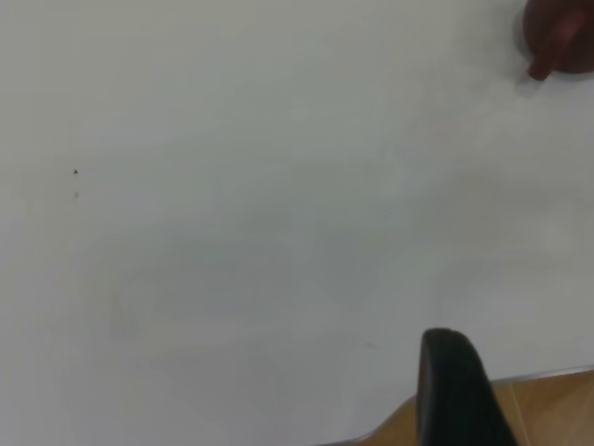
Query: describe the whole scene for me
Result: A mostly bare, pale grey-white surface fills the view, with a dark red rounded object that looks like a cup with a handle cut off at the top right. A dark finger-like part, probably the gripper's, comes in from the bottom edge. There's a brown, wood-like area at the bottom right and a couple of small dark specks at the left.
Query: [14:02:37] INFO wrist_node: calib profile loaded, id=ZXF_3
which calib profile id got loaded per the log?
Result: The loaded calib profile id is ZXF_3.
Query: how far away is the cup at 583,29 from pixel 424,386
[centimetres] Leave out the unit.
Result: 47.0
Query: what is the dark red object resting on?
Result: It's on the pale grey-white surface.
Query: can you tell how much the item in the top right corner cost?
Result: No, the photo doesn't show what it cost.
